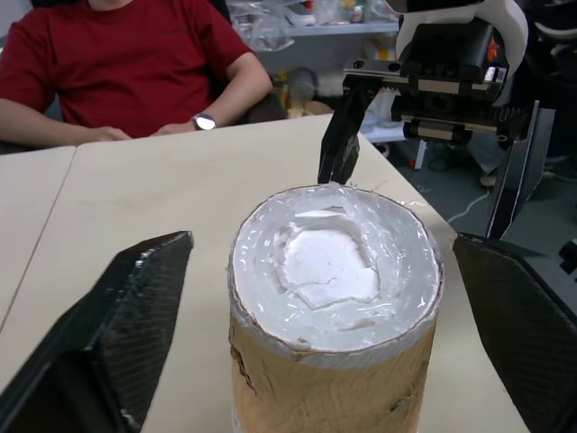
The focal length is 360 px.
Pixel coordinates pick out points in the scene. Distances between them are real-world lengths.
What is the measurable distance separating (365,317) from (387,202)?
0.112ft

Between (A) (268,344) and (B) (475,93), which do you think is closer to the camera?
(A) (268,344)

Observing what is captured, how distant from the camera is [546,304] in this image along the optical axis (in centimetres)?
6.3

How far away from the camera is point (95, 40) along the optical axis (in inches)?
32.17

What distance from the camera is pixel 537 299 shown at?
0.215ft

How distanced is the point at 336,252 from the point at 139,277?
0.045 metres

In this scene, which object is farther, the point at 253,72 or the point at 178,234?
the point at 253,72

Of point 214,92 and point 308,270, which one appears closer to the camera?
point 308,270

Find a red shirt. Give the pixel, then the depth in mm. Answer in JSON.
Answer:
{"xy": [126, 64], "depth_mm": 832}

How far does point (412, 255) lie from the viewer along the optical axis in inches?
3.38

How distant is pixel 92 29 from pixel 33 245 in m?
0.715

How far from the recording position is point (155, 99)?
849 mm

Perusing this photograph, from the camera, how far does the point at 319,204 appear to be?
0.313ft

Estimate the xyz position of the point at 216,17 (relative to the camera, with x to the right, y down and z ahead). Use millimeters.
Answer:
(-184, -510, 913)

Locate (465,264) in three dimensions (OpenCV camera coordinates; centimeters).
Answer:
(4.6, 1.2, 9.2)

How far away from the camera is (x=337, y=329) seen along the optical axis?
7.4cm

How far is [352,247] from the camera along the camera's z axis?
0.089 metres

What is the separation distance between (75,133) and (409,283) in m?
0.801
